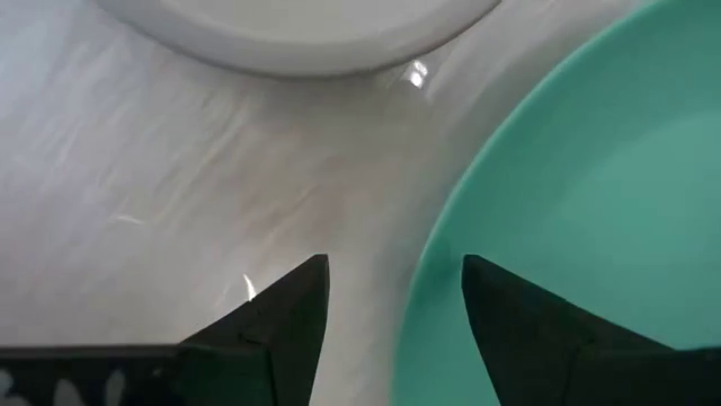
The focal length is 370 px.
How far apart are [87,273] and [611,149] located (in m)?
0.178

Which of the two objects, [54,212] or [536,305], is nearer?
[536,305]

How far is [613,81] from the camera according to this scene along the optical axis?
11.5cm

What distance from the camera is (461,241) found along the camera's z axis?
0.120 m

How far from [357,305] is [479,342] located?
50 millimetres

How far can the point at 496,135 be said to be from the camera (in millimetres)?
114

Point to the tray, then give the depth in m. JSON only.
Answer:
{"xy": [304, 27], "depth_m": 0.103}

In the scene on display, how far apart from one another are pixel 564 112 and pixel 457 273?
0.062 m

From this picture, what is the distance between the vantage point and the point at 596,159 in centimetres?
12.2

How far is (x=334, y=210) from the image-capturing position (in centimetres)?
12.2

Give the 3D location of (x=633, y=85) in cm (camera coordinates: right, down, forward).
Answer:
(8.7, -3.9, 11.6)

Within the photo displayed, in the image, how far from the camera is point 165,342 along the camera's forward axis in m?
0.126

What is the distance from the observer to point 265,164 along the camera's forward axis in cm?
11.5

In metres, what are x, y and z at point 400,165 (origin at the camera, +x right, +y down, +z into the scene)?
(0.012, -0.014, 0.121)

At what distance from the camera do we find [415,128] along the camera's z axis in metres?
0.119

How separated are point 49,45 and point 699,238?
223mm

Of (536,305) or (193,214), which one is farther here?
(193,214)
